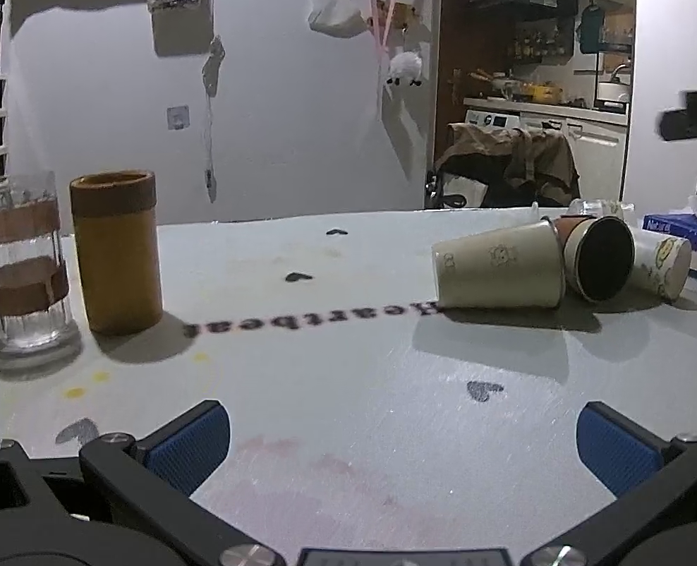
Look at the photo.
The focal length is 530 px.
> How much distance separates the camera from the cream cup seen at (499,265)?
40.6 cm
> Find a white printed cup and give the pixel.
(661,262)
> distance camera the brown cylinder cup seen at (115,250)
37.2 cm
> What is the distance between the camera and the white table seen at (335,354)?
36.8 cm
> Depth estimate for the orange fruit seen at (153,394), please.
can't see any orange fruit
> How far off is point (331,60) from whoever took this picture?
122.6 cm
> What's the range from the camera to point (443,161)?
137.7 cm
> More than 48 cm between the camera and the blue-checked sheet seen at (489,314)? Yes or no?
no blue-checked sheet visible
